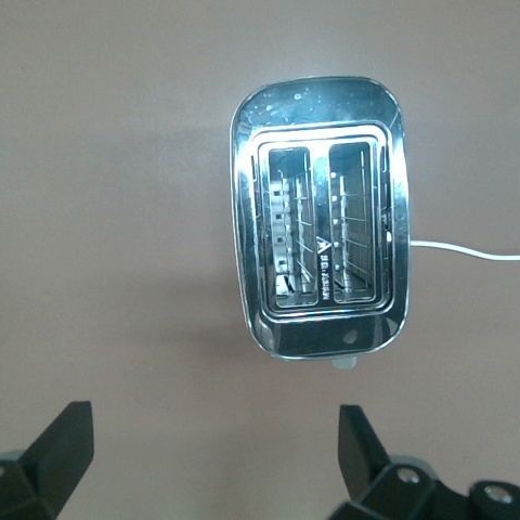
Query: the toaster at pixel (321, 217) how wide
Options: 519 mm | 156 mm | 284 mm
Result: 156 mm
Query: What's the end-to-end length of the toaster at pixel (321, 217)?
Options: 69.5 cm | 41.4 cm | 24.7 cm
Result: 24.7 cm
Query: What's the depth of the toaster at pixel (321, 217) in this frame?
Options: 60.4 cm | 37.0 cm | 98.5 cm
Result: 37.0 cm
